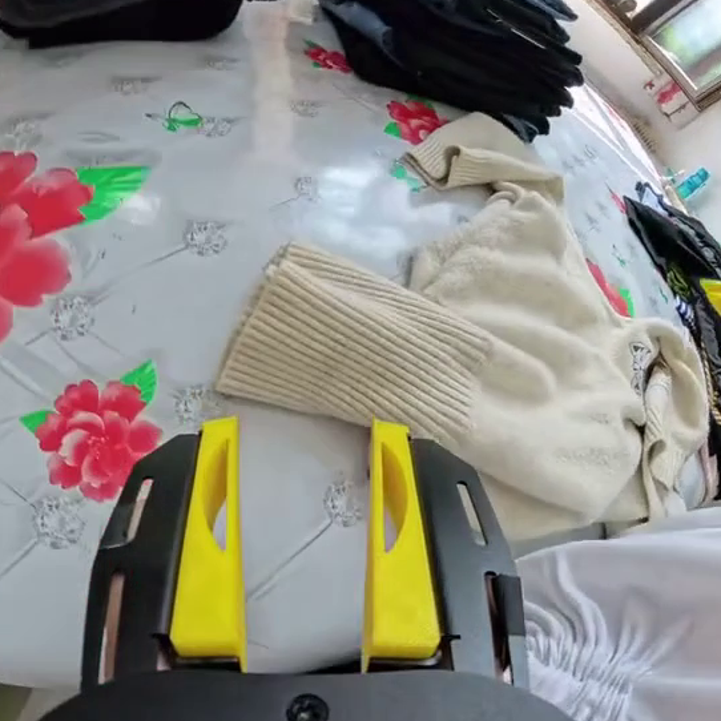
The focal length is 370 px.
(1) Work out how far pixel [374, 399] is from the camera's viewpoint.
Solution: That's 10.9 inches.
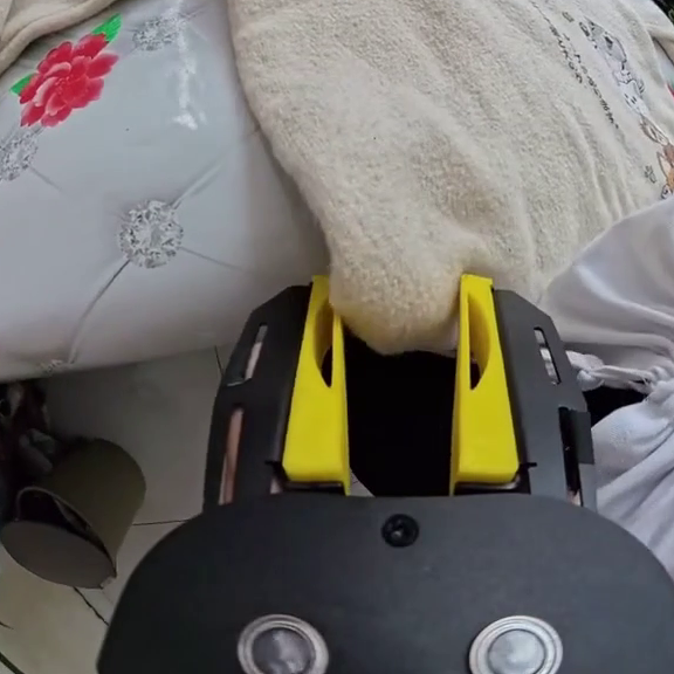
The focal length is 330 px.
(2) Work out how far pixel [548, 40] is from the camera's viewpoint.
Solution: That's 7.5 inches.
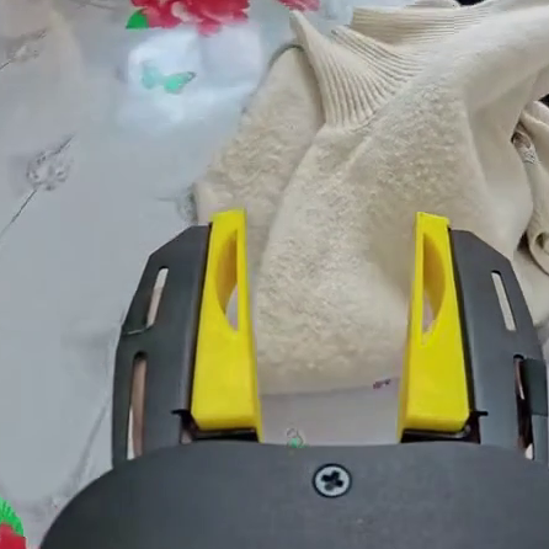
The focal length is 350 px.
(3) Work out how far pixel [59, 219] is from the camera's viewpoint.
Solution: That's 9.4 inches.
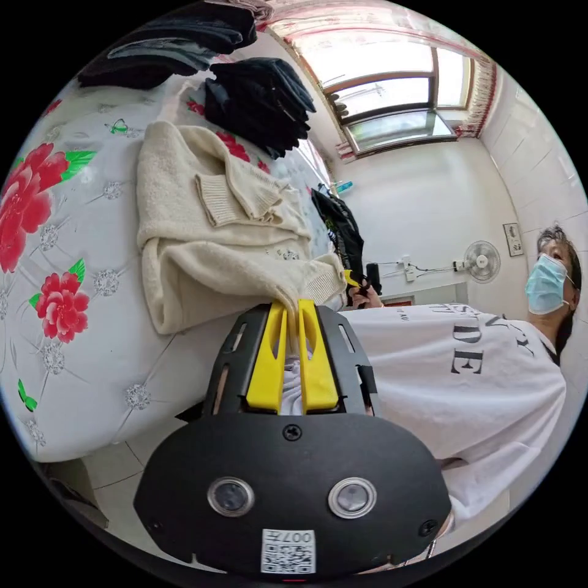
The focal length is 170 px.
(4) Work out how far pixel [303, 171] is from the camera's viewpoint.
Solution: That's 39.6 inches.
